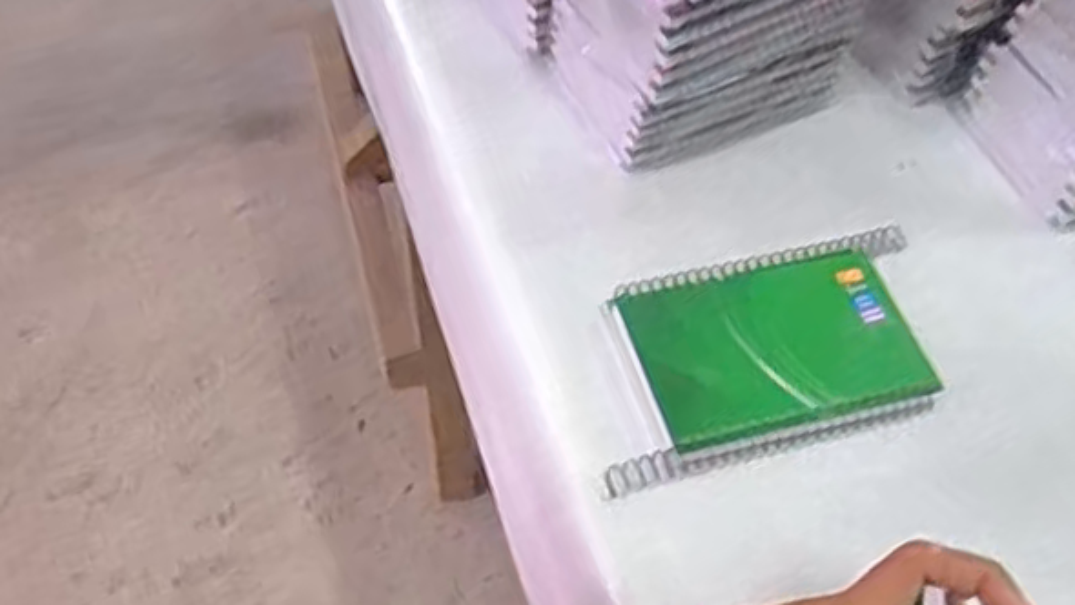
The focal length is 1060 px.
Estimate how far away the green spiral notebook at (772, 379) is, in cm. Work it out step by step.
Endpoints: (601, 476), (943, 389)
Physical size ~ 16.4 cm
Size in the image = sqrt((943 - 601)**2 + (476 - 389)**2) = 353 px
Distance from the camera = focal length * physical size / size in the image = 1060 * 16.4 / 353 = 49.2 cm
